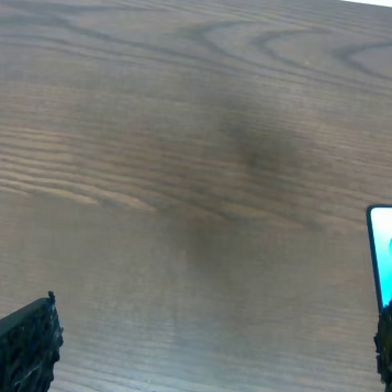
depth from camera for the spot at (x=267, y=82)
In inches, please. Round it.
18
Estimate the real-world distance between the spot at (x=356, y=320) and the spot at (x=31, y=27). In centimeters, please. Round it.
53
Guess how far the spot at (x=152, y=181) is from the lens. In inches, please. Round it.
16
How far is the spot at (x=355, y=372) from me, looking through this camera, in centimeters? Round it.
32
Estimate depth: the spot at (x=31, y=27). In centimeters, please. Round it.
49
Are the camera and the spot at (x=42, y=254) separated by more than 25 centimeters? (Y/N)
Y
